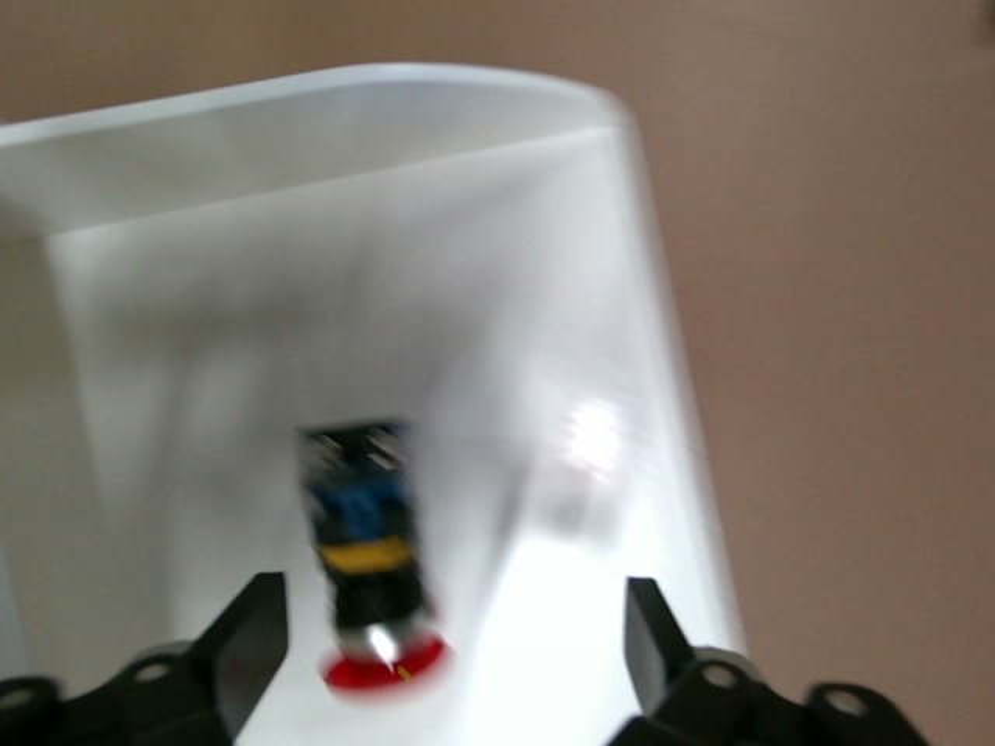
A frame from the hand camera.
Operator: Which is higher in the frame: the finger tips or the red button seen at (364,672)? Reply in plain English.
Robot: In the frame, the finger tips appear higher than the red button seen at (364,672).
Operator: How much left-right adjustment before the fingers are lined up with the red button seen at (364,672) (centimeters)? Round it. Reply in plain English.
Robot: That's 3 centimeters left.
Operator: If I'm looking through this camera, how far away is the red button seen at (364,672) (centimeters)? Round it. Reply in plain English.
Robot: It's about 19 centimeters away.
